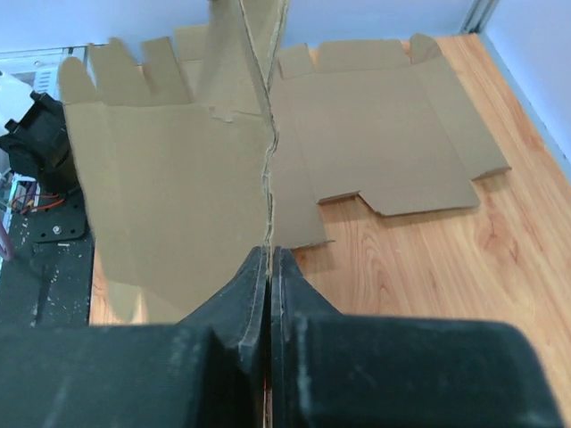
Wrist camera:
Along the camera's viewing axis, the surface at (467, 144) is 61.4 cm out.
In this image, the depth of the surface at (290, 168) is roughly 58.6 cm.
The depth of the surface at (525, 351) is 3.4 cm.
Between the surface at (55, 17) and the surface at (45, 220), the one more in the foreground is the surface at (45, 220).
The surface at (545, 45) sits 64.2 cm from the camera.
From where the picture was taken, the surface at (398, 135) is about 61.9 cm away.
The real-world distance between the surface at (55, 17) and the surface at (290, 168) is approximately 49.7 cm.
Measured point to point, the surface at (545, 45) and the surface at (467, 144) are 22.2 cm apart.
